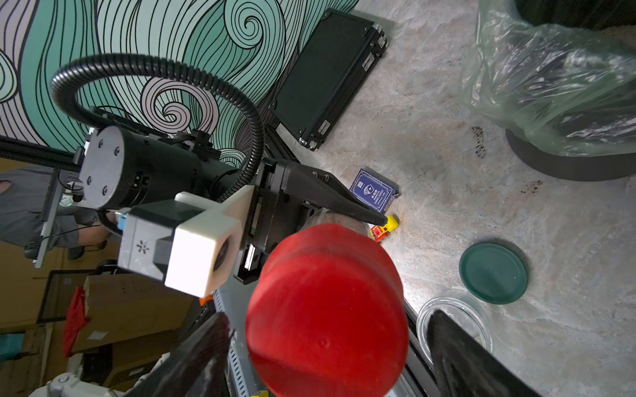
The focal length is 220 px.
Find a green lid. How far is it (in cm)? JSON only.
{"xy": [493, 272], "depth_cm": 32.4}
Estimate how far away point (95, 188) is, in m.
0.161
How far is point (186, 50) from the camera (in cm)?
52.5
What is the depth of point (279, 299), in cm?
7.9
